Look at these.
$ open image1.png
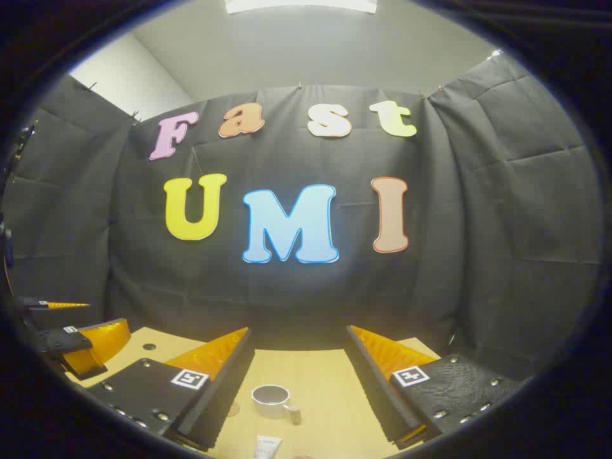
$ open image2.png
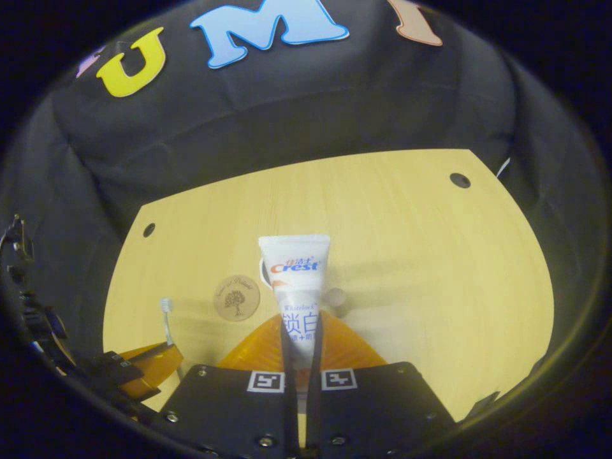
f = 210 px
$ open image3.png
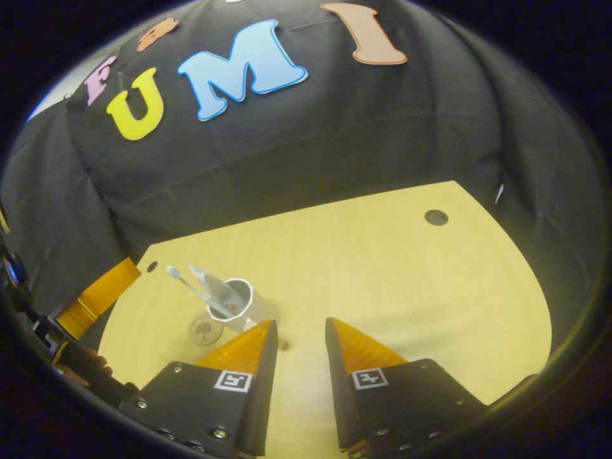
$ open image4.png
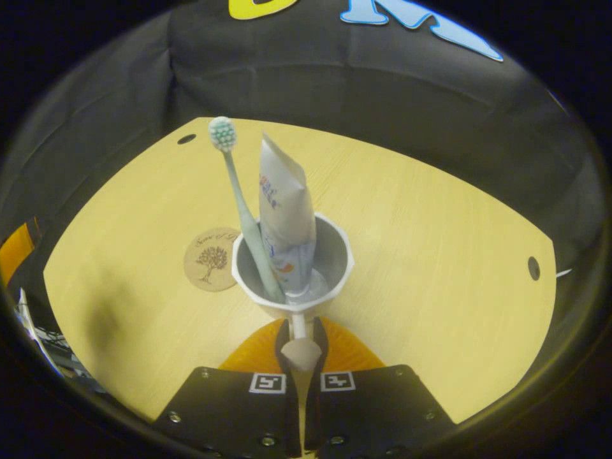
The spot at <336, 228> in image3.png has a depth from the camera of 17.6 inches.
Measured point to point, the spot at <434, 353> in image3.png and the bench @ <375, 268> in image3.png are 7.4 inches apart.
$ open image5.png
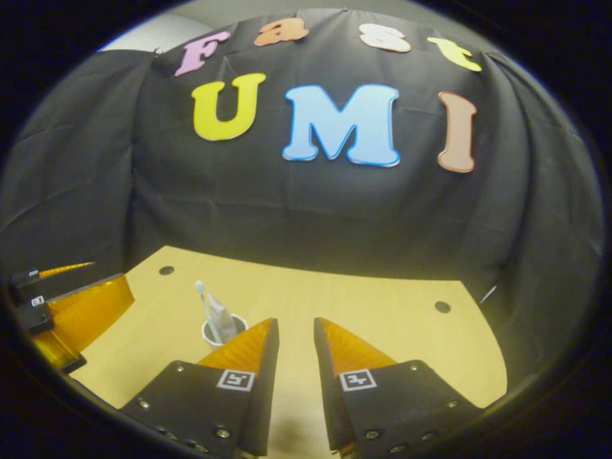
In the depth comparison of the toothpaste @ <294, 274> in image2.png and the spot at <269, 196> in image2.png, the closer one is the toothpaste @ <294, 274> in image2.png.
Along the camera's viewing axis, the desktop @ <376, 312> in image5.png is 17.6 inches out.
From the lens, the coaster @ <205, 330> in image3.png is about 12.1 inches away.
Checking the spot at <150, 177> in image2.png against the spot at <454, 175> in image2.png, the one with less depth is the spot at <454, 175> in image2.png.
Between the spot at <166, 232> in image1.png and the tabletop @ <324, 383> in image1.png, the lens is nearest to the tabletop @ <324, 383> in image1.png.
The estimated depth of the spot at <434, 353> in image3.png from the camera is 7.3 inches.
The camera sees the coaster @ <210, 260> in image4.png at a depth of 8.2 inches.
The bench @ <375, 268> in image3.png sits 13.1 inches from the camera.
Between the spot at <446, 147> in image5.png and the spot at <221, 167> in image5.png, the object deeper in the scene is the spot at <221, 167> in image5.png.
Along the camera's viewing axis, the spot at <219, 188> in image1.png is 28.7 inches out.
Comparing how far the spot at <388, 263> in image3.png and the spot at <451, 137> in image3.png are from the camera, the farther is the spot at <451, 137> in image3.png.
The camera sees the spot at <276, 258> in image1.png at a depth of 26.5 inches.
